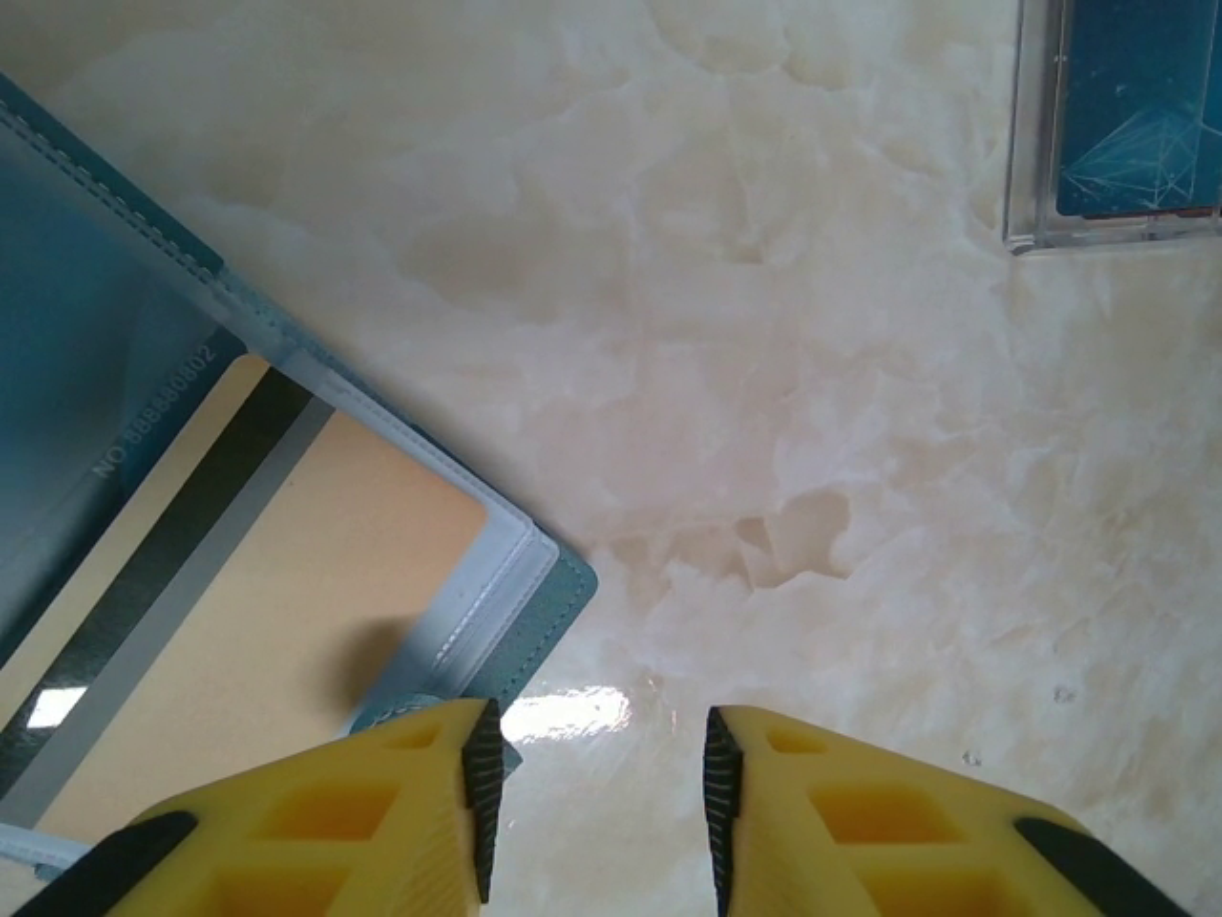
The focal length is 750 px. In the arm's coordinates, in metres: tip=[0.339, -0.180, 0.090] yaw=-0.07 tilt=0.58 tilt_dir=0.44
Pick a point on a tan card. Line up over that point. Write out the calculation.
Tan card: pixel (289, 575)
Spot straight below the gripper: (446, 587)
Error right in the image ≈ -0.029 m
Error up in the image ≈ 0.007 m
Image right, in the arm's axes = (cos(yaw), sin(yaw)) = (cos(-0.07), sin(-0.07)) = (0.998, -0.070)
Image up, in the arm's axes = (-sin(yaw), cos(yaw)) = (0.070, 0.998)
Move = error right · image right + error up · image up = -0.029 · (0.998, -0.070) + 0.007 · (0.070, 0.998) = (-0.028, 0.009) m
Goal = tip + move = (0.339, -0.180) + (-0.028, 0.009) = (0.311, -0.171) m
Length of the move = √((-0.028)² + 0.009²) = 0.029 m
Lined up already (within 0.02 m)? 0.029 ≥ 0.02, so no
